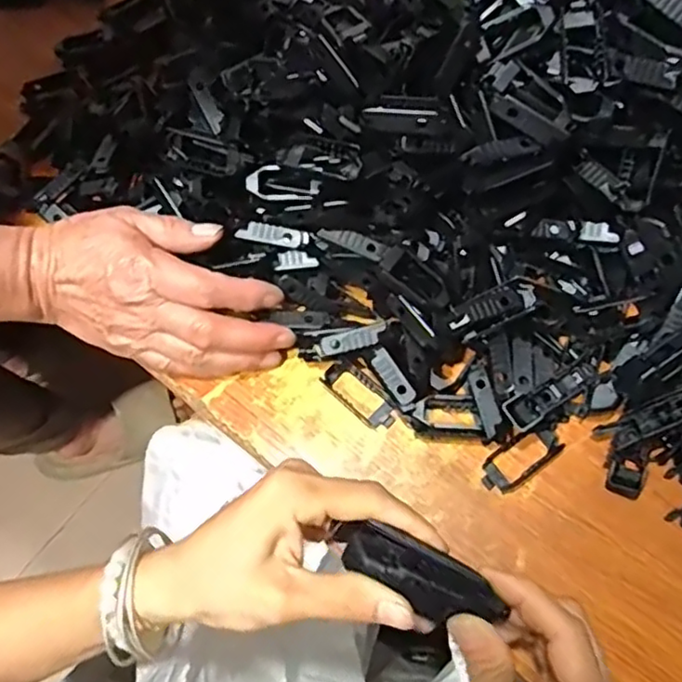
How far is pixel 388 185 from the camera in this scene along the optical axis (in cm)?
37.3

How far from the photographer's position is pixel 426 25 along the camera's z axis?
35.9cm

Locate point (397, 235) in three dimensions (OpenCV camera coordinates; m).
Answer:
(0.034, -0.064, 0.379)

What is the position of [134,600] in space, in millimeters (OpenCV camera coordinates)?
(-92, 116, 279)

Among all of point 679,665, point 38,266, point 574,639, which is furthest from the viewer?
point 38,266

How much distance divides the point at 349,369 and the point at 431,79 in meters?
0.176

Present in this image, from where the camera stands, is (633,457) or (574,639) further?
(633,457)

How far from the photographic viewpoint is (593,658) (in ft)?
0.789

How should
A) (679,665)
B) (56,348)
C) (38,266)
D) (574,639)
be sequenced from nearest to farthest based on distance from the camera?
(574,639) → (679,665) → (38,266) → (56,348)

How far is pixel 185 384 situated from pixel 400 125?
0.675 feet

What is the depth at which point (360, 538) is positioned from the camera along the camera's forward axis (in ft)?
0.881

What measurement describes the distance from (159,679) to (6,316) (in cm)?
23.8

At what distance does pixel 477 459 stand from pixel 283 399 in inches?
4.92

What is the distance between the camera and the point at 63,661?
11.77 inches

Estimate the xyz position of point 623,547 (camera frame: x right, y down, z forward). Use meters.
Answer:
(0.161, 0.118, 0.352)

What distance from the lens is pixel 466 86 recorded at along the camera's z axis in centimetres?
35.4

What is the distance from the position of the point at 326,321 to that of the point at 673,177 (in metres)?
0.225

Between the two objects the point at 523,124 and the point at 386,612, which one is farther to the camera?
the point at 523,124

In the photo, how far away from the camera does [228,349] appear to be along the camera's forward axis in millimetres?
376

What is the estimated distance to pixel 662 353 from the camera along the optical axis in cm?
34.4

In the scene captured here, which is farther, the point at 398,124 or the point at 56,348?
the point at 56,348

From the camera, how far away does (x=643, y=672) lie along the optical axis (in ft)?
1.078

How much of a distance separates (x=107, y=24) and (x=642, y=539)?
0.533 m
